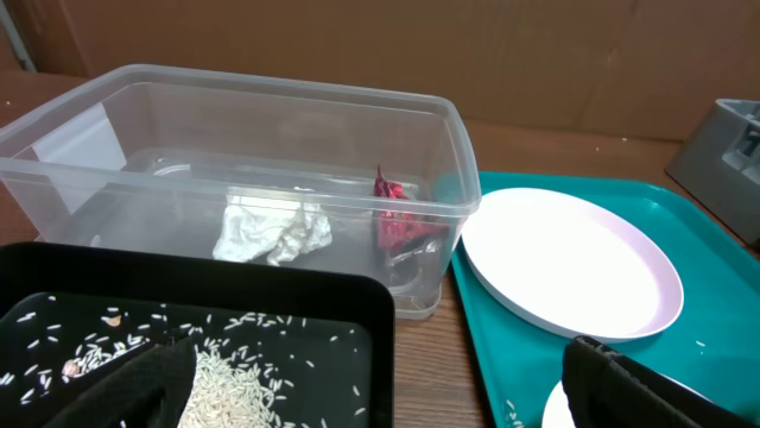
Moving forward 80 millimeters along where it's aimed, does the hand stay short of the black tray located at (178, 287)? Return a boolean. True
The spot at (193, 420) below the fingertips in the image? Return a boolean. True
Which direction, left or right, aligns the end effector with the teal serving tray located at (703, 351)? right
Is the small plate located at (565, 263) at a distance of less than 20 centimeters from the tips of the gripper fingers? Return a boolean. False
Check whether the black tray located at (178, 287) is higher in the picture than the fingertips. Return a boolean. True
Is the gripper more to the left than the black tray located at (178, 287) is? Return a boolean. False
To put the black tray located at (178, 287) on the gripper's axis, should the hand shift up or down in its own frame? down
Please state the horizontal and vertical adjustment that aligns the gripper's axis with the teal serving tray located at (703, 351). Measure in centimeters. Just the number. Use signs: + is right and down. [24.9, 15.2]
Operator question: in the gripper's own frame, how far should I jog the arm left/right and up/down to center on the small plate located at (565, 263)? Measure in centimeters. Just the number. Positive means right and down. [16.9, 12.3]
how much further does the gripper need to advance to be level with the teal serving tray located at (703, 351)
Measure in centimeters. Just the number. 14.9
